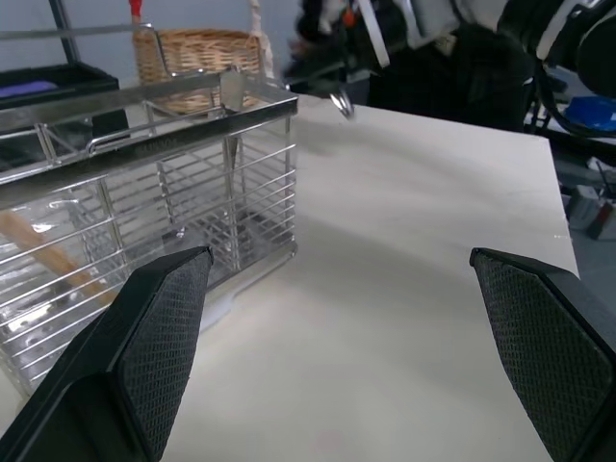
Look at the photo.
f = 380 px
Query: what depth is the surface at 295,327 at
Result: 27.1 cm.
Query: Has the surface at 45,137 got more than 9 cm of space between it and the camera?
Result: Yep.
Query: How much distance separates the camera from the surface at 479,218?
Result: 40.0 cm.
